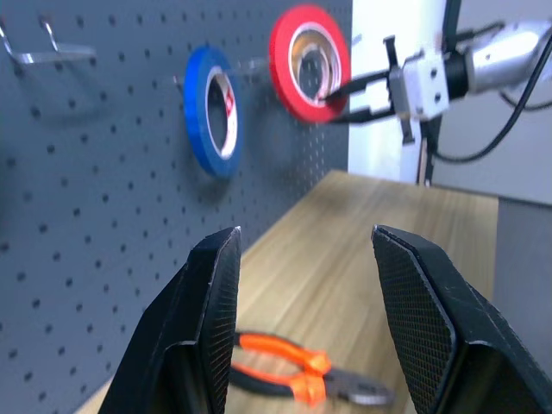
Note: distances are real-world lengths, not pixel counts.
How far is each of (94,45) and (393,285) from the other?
25.7 cm

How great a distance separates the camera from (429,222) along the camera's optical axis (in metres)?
0.493

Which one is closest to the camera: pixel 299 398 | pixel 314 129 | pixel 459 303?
pixel 459 303

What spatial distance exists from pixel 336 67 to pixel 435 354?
1.291 feet

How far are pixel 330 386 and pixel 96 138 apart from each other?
0.268 m

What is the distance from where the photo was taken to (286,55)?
332mm

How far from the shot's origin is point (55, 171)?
0.234 meters

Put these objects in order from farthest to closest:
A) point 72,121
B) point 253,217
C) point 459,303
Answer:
point 253,217, point 72,121, point 459,303

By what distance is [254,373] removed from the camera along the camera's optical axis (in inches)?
11.65

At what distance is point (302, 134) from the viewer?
1.778ft

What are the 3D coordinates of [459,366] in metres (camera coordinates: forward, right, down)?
(0.060, 0.033, 0.028)

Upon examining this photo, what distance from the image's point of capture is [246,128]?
408 mm

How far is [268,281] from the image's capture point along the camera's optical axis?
1.325ft

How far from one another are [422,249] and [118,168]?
0.258 meters

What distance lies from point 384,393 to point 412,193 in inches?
14.91

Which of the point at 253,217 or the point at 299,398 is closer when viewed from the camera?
the point at 299,398

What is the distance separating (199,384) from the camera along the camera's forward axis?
2.52 inches

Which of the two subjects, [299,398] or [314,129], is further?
[314,129]

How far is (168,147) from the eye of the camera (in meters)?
0.314

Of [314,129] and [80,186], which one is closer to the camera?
[80,186]

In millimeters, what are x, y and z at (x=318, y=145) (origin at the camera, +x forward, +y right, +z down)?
(607, 76, -112)

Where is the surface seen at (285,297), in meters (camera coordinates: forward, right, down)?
(0.381, 0.011, 0.100)

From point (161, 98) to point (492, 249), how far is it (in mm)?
427
